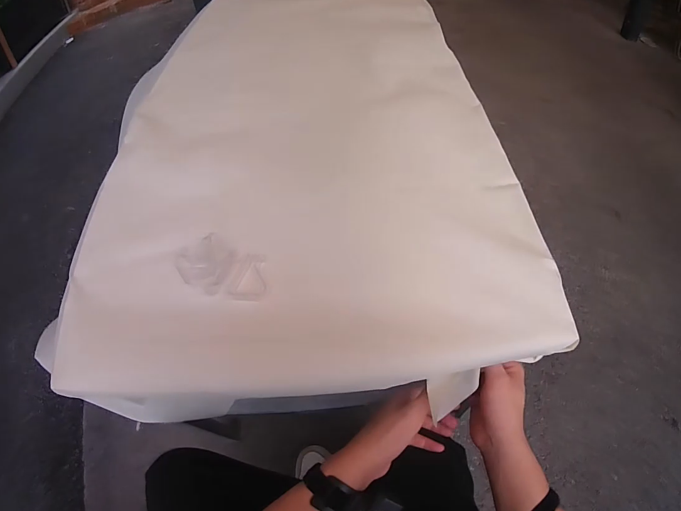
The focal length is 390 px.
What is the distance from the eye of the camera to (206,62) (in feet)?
2.255

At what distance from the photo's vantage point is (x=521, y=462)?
312 millimetres

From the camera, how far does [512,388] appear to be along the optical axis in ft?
1.149

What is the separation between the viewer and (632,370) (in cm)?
76.3

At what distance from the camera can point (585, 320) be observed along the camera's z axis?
2.798ft

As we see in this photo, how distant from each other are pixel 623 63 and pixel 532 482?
2345mm

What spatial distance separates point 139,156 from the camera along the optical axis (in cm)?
54.0

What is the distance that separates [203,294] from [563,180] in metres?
1.137

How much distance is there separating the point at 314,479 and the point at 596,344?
0.852 m

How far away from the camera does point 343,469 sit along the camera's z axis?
1.033 feet

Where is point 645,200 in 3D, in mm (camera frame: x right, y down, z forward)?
(1066, -200, 1040)

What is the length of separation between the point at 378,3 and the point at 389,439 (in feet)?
2.884

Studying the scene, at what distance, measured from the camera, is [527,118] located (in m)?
1.224

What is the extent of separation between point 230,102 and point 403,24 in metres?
0.393

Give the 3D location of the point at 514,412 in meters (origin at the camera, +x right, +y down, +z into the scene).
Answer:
(0.172, 0.161, 0.340)

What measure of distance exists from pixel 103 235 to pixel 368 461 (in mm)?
439

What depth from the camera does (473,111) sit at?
0.509 m

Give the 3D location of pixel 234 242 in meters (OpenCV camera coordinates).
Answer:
(-0.117, -0.014, 0.414)
